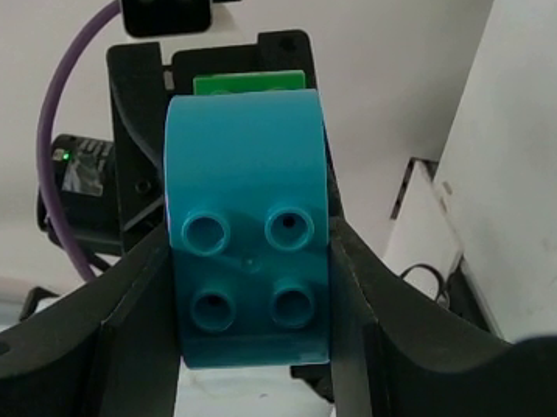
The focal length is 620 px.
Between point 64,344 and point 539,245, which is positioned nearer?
point 64,344

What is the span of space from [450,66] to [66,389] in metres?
0.702

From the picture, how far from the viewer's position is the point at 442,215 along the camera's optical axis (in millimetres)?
644

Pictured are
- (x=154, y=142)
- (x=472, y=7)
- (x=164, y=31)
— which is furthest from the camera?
(x=472, y=7)

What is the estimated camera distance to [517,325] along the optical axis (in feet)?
1.552

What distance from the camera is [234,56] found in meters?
0.267

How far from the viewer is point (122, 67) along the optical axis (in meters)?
0.245

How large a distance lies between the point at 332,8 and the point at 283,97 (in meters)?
0.572

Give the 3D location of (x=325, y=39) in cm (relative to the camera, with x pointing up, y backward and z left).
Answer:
(19.1, -68.1, -5.4)

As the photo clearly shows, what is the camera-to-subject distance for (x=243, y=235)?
122 mm

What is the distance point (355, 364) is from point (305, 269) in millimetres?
35

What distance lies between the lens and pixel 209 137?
0.121 m

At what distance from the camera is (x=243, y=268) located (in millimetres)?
124

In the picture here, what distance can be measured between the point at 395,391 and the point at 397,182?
2.415 feet

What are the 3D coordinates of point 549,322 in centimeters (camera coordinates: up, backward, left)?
(-7.8, -43.1, -18.7)

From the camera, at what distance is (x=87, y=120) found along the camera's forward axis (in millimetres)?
715

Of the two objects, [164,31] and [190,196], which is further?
[164,31]

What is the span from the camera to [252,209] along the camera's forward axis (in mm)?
121

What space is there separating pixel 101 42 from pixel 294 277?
61.2 centimetres

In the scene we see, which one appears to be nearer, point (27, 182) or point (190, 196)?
point (190, 196)

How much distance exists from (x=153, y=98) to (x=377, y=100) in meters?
0.523

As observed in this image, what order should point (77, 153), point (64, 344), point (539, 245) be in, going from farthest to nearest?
point (539, 245) → point (77, 153) → point (64, 344)

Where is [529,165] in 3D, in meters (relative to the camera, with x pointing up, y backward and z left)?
(0.034, -0.486, -0.200)
